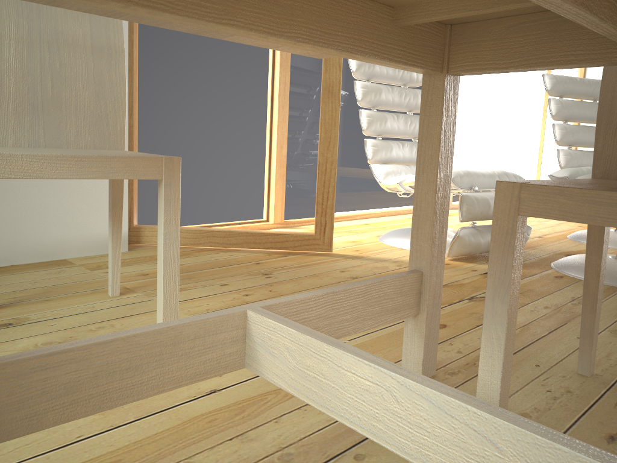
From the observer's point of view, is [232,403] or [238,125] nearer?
[232,403]

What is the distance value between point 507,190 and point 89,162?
0.81m

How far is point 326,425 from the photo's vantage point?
923 mm

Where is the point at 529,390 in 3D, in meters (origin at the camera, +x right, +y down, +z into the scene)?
(0.45, 0.36, 1.10)

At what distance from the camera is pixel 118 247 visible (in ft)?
5.15

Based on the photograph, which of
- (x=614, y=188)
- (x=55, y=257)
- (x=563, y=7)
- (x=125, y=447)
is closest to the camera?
(x=563, y=7)

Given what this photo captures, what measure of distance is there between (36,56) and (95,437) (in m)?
0.98

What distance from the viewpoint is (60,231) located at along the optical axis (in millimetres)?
2022

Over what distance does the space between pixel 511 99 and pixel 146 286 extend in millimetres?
4248

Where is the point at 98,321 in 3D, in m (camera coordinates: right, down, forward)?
(-0.55, 0.27, 1.39)

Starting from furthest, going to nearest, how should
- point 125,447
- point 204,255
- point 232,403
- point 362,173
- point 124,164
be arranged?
point 362,173
point 204,255
point 124,164
point 232,403
point 125,447

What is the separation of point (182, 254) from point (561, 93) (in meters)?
2.49

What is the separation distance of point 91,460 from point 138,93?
5.69 ft

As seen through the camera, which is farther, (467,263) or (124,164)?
(467,263)

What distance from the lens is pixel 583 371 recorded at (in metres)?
1.19

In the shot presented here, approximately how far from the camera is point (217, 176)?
2.29 metres

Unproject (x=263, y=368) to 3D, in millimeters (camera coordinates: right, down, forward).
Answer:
(-66, 221, 774)

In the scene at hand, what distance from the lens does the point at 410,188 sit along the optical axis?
100 inches

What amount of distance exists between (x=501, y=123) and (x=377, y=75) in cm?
242

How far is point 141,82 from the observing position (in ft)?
7.34

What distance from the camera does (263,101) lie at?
88.7 inches

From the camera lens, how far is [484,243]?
2.38 meters

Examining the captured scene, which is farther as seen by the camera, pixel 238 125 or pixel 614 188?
pixel 238 125
